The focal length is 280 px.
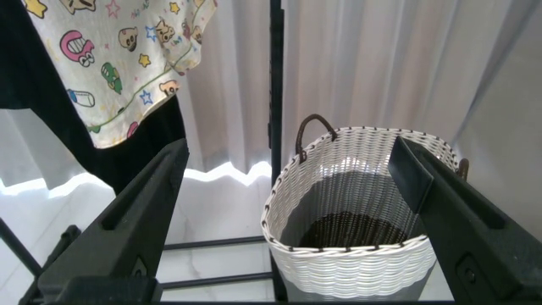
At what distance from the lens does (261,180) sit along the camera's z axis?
1.216m

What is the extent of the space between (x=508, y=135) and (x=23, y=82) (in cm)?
144.8

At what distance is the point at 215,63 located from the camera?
3.285 feet

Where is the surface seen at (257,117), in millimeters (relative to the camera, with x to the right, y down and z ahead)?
(-59, -152, 1151)

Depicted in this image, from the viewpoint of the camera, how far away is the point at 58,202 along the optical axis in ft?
3.472

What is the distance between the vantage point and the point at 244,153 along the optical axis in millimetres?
1231

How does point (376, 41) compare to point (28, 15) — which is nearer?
point (28, 15)

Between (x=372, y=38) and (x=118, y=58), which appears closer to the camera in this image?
(x=118, y=58)

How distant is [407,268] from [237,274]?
56.5 centimetres

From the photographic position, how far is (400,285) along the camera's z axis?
0.455 m

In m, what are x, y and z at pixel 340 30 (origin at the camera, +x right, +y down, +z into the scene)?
(0.260, -0.459, 1.008)

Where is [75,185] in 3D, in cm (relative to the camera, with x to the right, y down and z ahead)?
(-82.9, 13.5, 113.7)

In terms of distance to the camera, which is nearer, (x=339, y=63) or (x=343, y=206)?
(x=343, y=206)

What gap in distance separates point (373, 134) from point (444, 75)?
72.0cm

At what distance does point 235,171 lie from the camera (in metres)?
1.254

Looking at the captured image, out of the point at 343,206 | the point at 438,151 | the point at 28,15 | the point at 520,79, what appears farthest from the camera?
the point at 520,79

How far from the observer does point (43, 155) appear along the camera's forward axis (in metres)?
1.166

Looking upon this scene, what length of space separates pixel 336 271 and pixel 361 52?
2.976 feet

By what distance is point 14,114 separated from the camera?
3.427 feet

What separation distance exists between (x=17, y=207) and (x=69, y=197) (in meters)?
0.180

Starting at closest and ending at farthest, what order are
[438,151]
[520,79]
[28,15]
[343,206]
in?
[28,15], [438,151], [343,206], [520,79]

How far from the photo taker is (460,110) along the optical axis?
49.83 inches

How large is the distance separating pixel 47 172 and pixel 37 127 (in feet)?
0.733
